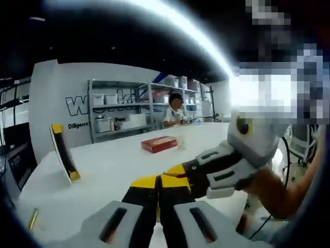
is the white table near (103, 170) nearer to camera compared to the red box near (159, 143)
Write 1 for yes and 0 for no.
1
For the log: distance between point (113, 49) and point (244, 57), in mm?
4046 mm.
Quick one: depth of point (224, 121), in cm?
284.5 cm.
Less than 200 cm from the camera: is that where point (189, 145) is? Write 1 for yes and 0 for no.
1
